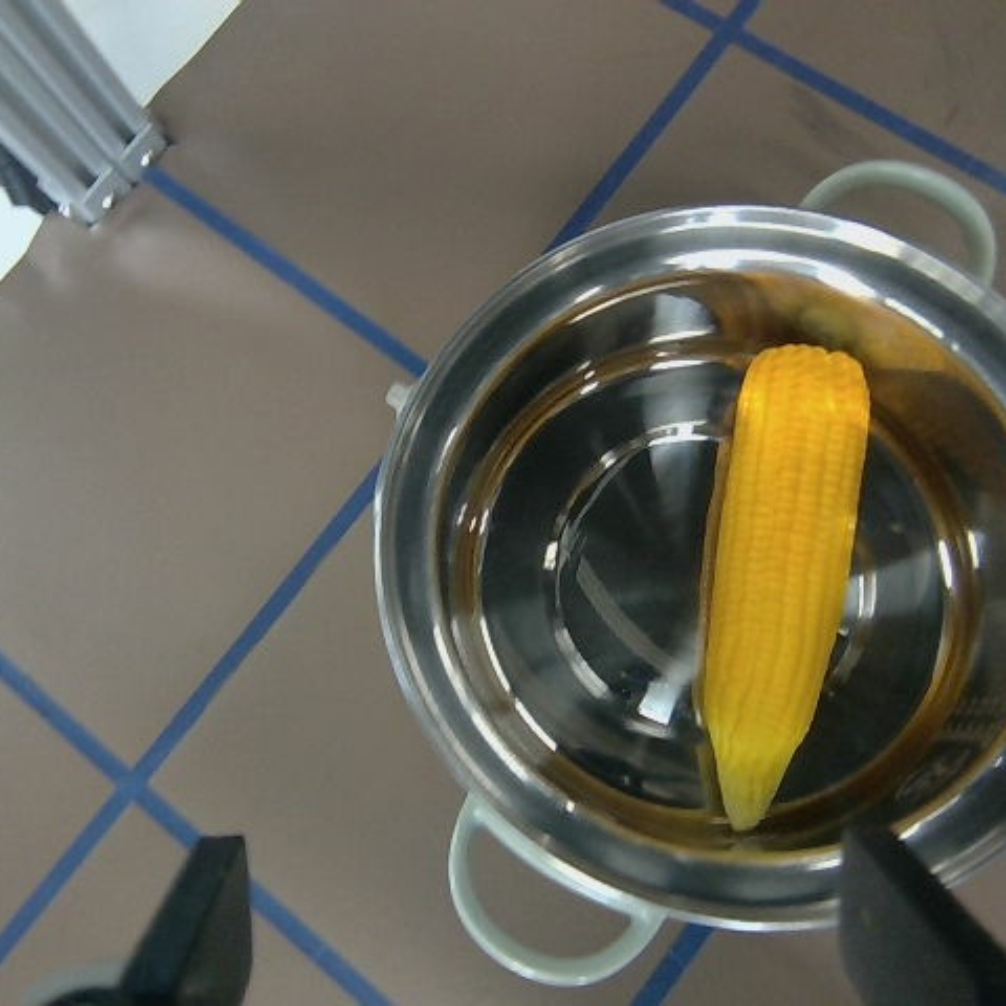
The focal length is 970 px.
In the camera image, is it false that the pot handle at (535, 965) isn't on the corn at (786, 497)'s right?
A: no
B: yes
A
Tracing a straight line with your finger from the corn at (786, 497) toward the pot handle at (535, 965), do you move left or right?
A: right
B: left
B
